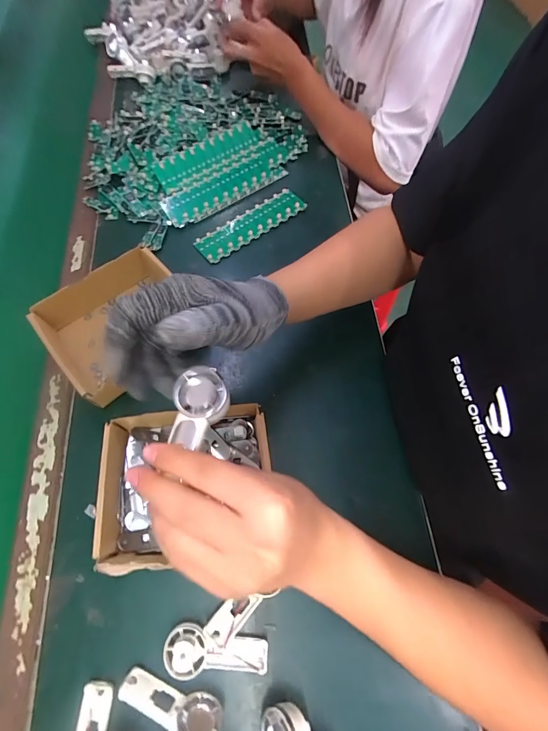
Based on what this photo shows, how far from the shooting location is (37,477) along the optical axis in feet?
1.220

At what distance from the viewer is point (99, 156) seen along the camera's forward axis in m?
0.543

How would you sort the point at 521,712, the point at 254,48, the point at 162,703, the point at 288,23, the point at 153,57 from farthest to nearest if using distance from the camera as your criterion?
the point at 288,23, the point at 153,57, the point at 254,48, the point at 162,703, the point at 521,712

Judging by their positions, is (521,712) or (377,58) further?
(377,58)

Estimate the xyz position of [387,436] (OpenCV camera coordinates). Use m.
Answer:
(0.124, 0.078, 0.390)

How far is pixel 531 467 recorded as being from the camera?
22.9 centimetres

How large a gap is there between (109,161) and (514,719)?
29.95 inches

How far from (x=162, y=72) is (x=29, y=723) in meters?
0.901

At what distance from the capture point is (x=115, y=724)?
289 millimetres

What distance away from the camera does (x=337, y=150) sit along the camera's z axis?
611mm

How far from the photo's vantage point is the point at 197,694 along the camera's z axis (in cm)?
30.4

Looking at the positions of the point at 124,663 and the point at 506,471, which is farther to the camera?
the point at 124,663

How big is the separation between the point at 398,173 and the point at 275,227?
0.738ft

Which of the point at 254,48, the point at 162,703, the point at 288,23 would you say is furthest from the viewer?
the point at 288,23

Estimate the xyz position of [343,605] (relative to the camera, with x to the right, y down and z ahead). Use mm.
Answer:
(51, 180, 263)

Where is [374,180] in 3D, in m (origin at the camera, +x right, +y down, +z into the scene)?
(0.173, -0.323, 0.617)

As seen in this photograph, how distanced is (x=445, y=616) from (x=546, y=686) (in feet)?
0.224

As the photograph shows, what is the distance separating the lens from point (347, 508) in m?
0.375

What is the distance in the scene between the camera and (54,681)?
30.6 centimetres

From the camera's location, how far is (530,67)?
230 millimetres

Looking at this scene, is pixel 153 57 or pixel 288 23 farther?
pixel 288 23

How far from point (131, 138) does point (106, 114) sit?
0.214 m

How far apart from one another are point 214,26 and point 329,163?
0.332 metres
